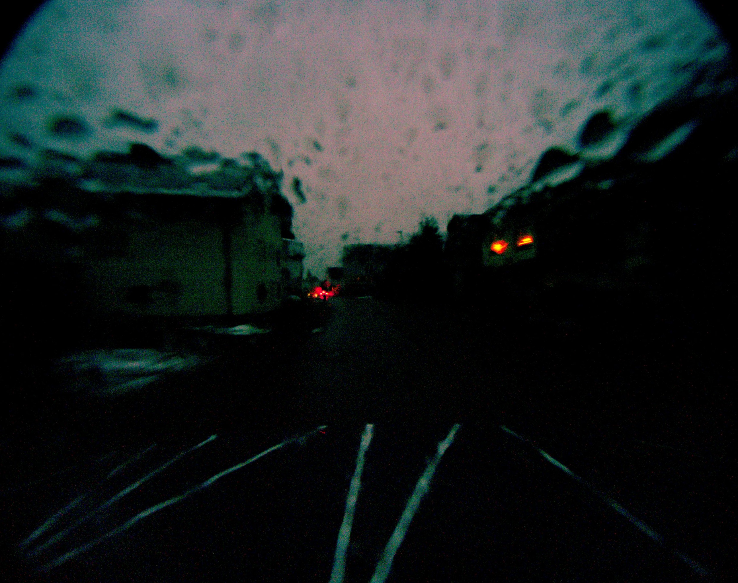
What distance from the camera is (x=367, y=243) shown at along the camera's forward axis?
73271 mm

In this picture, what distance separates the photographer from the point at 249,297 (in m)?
12.7

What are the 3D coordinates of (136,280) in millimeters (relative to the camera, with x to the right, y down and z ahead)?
(-10748, -654, 11895)

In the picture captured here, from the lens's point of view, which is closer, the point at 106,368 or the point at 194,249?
the point at 106,368

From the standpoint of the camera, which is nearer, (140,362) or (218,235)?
(140,362)

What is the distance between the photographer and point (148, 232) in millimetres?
11847

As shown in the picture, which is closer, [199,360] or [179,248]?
[199,360]

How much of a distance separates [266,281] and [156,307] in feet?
17.9

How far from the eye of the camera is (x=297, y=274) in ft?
106

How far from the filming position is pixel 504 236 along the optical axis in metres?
16.9

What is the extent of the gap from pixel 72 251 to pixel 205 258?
5421 mm

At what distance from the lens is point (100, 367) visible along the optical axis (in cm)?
582

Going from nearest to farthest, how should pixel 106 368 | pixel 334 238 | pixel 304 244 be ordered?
pixel 106 368 < pixel 304 244 < pixel 334 238

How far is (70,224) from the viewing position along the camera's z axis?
37.4 ft

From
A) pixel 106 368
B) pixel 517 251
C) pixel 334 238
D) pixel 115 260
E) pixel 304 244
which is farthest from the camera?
pixel 334 238

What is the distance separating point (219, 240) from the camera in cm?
1230

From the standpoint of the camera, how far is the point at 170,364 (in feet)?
19.8

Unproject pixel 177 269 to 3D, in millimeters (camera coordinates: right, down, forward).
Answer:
(-8990, -1171, 12099)

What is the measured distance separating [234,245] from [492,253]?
15989 mm

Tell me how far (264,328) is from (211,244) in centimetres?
475

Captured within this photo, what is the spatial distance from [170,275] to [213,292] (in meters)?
2.02

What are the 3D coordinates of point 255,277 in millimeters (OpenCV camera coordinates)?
(-6091, -890, 13717)

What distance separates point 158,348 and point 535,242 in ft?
53.6
